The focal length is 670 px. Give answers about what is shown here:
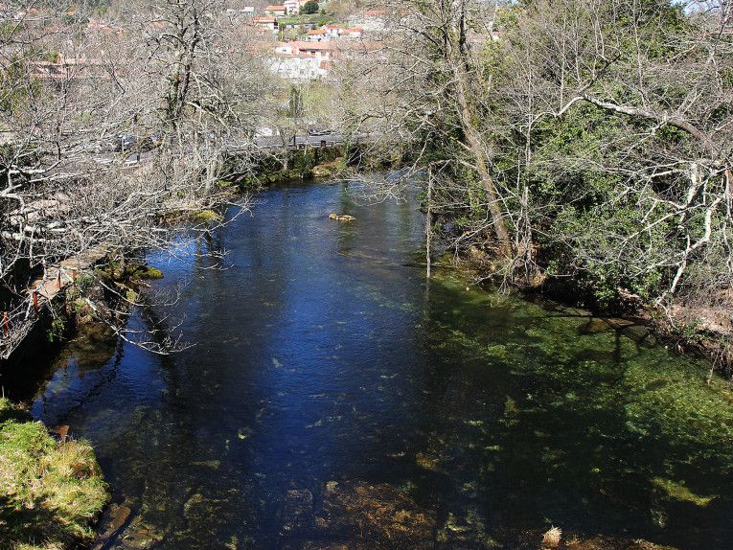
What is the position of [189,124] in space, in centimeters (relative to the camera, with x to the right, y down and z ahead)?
(-615, -523, 2257)

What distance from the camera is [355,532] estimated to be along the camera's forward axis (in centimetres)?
1003

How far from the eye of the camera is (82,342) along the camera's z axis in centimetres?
1644

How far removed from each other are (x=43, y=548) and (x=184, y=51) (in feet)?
57.4

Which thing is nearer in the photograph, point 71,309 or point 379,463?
point 379,463

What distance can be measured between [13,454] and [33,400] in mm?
3090

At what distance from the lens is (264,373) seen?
1505 centimetres

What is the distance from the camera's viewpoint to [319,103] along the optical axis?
53460 mm

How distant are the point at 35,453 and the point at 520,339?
11346 mm

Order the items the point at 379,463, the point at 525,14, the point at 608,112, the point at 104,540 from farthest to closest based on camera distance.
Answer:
1. the point at 525,14
2. the point at 608,112
3. the point at 379,463
4. the point at 104,540

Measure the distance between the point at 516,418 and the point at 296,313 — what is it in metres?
7.17

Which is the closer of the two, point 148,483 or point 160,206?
point 148,483

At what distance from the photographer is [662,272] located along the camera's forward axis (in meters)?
16.6

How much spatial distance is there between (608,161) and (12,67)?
14104mm

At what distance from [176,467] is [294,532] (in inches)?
107

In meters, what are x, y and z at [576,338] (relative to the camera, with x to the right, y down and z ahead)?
(5.13, 1.57, 17.16)

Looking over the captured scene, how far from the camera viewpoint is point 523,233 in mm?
20773

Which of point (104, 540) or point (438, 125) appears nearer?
point (104, 540)

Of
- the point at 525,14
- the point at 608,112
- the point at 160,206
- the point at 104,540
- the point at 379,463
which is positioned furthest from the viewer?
the point at 525,14

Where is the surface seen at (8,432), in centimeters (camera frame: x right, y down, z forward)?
(-631, 278, 1124)

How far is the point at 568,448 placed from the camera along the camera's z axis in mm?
12369

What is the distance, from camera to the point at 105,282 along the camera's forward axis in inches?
738

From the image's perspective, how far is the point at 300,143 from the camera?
1797 inches
